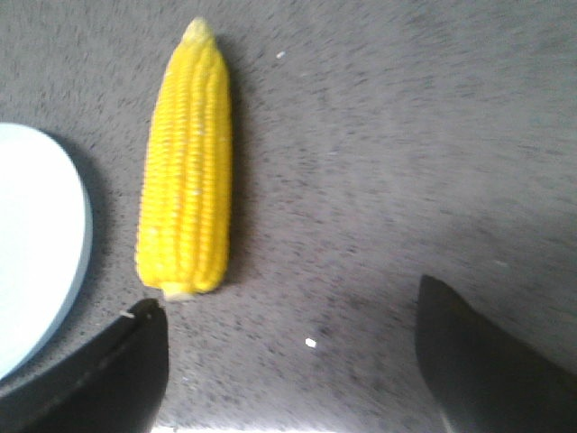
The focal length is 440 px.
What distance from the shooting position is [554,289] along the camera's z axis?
0.222 metres

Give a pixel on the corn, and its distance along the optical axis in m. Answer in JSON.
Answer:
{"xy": [187, 172], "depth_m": 0.240}

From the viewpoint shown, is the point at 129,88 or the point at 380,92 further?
the point at 129,88

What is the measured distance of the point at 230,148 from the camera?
0.292 m

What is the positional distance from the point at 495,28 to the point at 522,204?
11.8 cm

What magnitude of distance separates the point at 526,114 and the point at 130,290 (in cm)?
25.6

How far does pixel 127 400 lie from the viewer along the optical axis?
0.300ft

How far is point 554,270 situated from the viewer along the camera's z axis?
0.225 meters

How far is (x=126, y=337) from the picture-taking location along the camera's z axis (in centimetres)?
9.2

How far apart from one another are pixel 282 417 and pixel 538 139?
0.205 meters

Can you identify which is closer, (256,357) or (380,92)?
(256,357)

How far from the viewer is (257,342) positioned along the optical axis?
0.246 meters

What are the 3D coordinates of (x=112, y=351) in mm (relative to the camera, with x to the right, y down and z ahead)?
(-34, 28, 87)

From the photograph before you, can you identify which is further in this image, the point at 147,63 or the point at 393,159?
the point at 147,63

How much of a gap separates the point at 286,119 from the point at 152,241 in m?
0.120

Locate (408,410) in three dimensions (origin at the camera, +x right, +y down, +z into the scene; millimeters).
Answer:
(60, 100, 218)

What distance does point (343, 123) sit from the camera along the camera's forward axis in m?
0.280

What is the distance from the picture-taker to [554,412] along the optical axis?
6.4 cm
